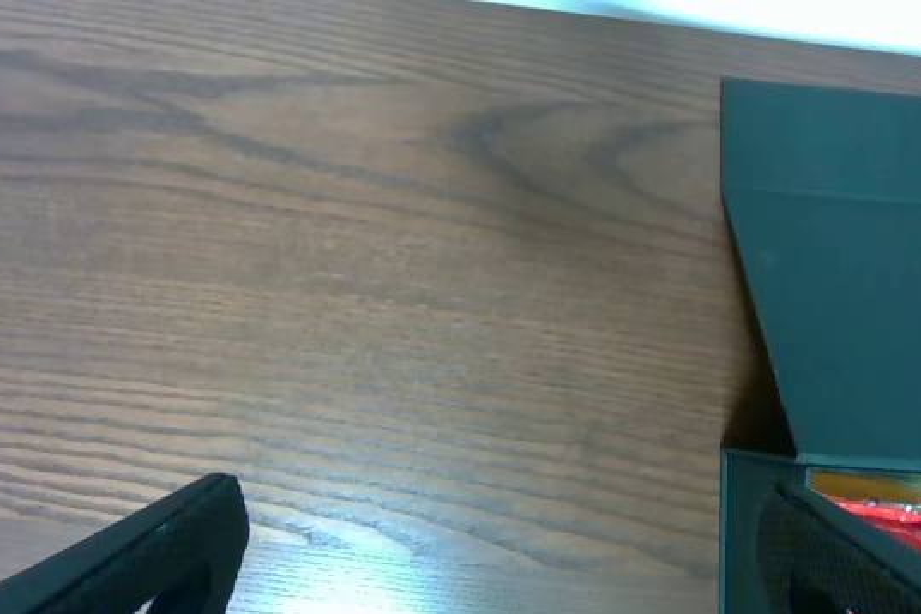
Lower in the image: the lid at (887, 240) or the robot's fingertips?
the robot's fingertips
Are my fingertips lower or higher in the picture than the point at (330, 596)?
higher
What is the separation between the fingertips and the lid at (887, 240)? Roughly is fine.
14 in
